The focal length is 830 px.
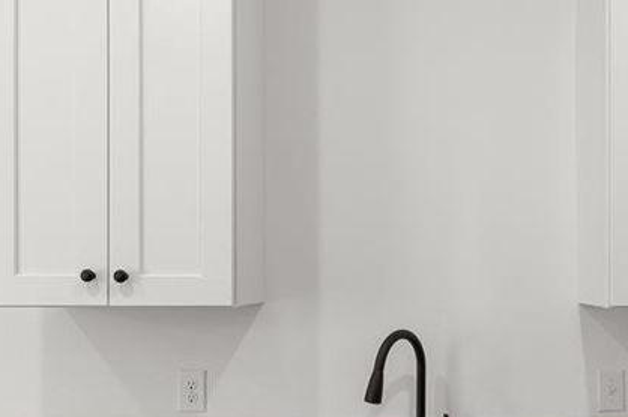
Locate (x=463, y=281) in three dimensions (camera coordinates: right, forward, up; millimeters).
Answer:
(392, 2122, -190)

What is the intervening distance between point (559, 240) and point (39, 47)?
1.31 meters

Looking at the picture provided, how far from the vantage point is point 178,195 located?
1875mm

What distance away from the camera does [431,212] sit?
2.15 metres

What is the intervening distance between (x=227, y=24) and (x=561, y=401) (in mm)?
1236

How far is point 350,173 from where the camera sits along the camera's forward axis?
2180 mm

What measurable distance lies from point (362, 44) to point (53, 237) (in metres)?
0.91

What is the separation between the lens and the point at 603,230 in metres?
1.81

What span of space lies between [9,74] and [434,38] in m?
1.02

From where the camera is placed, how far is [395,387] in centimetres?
211

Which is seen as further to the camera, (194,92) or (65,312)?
(65,312)

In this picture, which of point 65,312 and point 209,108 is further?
point 65,312

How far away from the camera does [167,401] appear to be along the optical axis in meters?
2.17

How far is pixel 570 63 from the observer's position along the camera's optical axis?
2.14 metres

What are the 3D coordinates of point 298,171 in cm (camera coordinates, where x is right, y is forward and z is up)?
(-4, 219, 9)

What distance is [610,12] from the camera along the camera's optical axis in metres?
1.81

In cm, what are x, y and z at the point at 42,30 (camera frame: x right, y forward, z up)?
(-58, 193, 38)

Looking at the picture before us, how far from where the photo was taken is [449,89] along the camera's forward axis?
7.13 feet

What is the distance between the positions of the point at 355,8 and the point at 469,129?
1.43 feet

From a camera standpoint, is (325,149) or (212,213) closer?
(212,213)

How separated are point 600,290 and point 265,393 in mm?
896
